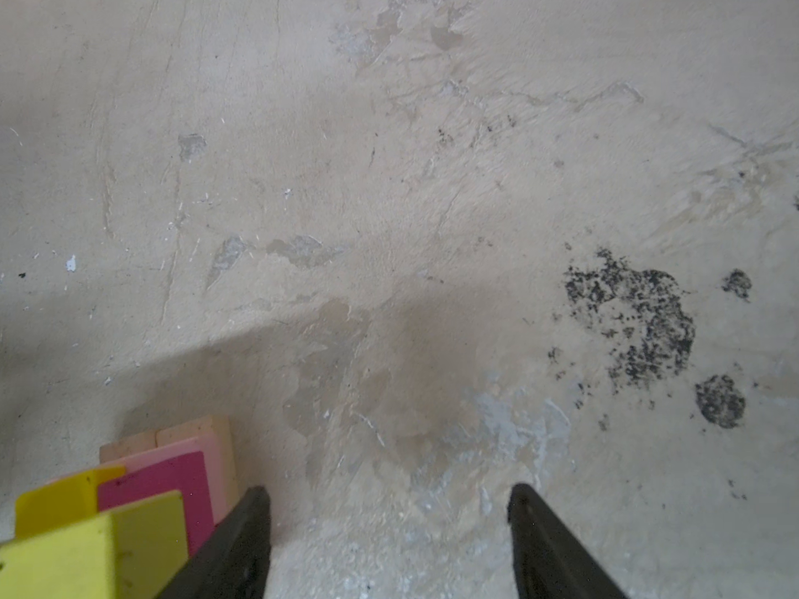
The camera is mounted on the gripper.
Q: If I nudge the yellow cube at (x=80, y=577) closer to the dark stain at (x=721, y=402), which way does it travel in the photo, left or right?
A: right
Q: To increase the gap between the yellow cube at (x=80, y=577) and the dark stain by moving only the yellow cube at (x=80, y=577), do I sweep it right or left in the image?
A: left
